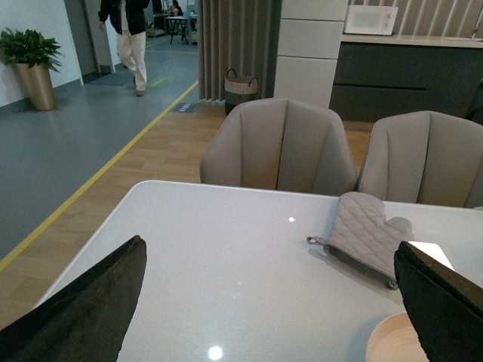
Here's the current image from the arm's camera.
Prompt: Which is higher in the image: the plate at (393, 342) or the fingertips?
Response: the fingertips

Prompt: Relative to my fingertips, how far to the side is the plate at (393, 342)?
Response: right 21.0 centimetres

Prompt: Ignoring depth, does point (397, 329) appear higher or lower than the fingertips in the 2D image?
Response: lower

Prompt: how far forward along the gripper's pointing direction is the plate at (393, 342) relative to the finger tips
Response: 17.9 centimetres

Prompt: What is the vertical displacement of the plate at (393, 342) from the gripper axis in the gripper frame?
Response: down 34.0 centimetres

